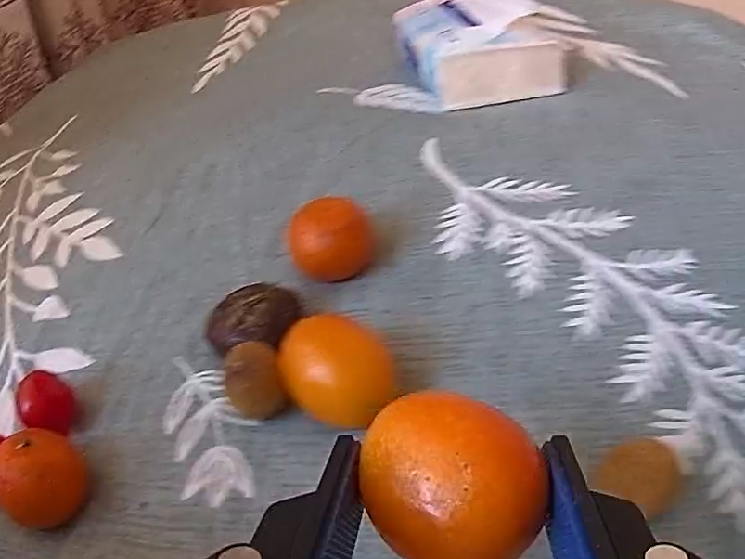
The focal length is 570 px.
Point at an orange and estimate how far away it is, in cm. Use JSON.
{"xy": [451, 471], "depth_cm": 10.1}
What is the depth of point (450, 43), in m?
0.344
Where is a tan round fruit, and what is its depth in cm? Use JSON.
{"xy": [255, 391], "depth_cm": 19.6}
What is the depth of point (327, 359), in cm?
18.9
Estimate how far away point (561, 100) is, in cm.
37.3
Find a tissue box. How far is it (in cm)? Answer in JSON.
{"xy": [466, 68], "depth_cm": 35.2}
